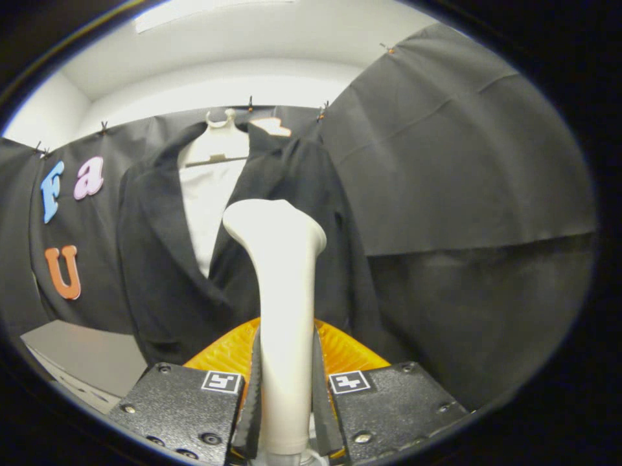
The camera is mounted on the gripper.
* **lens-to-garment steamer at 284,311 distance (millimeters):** 111
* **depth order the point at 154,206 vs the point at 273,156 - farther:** point at 273,156
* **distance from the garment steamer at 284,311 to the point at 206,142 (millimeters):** 297
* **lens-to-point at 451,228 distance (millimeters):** 383
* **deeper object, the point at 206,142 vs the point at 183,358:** point at 206,142
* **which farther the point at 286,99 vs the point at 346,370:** point at 286,99
